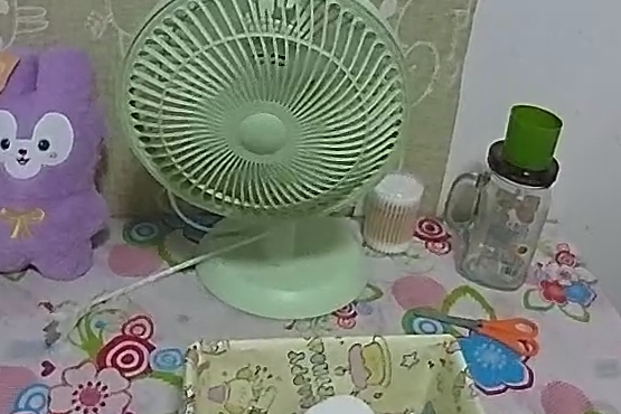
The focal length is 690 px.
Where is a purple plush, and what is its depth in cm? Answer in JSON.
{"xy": [40, 209], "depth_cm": 63.2}
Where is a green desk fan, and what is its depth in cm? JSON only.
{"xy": [264, 83], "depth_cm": 45.0}
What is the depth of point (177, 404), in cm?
55.9
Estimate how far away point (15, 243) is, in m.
0.648
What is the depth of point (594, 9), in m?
0.637
